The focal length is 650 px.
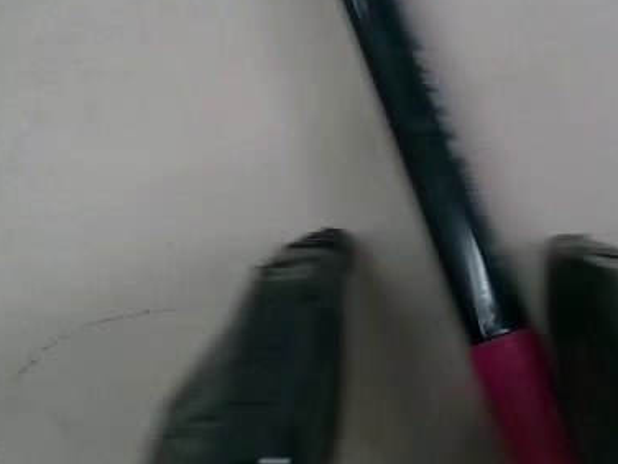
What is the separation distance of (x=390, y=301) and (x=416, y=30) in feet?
0.146

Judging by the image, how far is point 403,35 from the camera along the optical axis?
9.8 cm

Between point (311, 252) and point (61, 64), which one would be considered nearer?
point (311, 252)

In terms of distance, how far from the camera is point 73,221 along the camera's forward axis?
10.5cm

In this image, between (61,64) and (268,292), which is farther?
(61,64)

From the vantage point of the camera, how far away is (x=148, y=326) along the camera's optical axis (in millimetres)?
98

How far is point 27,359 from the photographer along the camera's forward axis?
0.325 ft

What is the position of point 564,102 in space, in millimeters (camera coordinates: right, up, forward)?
(41, 21, 99)

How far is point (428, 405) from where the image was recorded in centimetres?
9.0

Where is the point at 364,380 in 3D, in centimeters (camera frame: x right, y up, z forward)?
(0.8, -2.1, 9.2)

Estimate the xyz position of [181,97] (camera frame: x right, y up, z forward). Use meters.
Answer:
(-0.021, 0.022, 0.108)

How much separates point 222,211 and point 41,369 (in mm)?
34

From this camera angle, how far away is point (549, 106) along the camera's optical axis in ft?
0.324

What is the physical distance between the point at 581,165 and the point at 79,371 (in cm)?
8.1

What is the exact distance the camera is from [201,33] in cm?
11.1

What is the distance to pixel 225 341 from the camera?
70 millimetres

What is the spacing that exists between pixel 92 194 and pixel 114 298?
0.017 metres

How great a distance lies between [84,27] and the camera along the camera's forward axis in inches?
4.50

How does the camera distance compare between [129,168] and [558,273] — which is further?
[129,168]

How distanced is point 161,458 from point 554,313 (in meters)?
0.054
